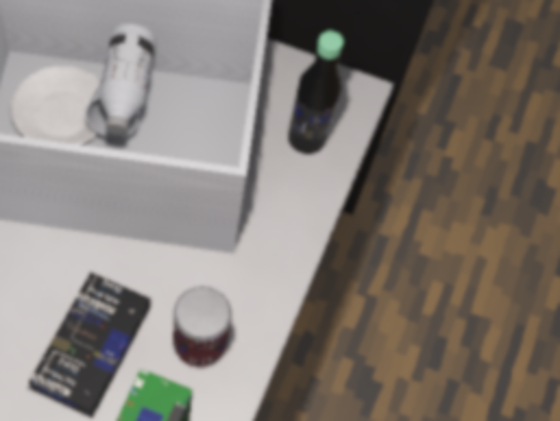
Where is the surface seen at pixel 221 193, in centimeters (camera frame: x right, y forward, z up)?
(-7.5, 123.3, 2.2)

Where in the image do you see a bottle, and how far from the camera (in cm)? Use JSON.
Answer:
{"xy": [125, 75], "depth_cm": 130.1}

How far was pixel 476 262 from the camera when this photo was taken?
2.137 metres

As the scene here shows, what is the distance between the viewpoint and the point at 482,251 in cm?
215.2

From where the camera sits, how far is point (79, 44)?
1.470m

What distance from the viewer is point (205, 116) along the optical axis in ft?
4.861

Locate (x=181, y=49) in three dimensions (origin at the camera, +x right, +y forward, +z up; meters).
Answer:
(-0.147, 1.457, 0.240)

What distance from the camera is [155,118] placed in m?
1.470

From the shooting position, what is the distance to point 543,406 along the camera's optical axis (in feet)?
6.561

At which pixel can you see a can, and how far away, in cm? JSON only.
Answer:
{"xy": [201, 326], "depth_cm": 120.7}

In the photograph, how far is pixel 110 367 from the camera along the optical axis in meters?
1.243

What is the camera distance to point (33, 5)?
139.9cm
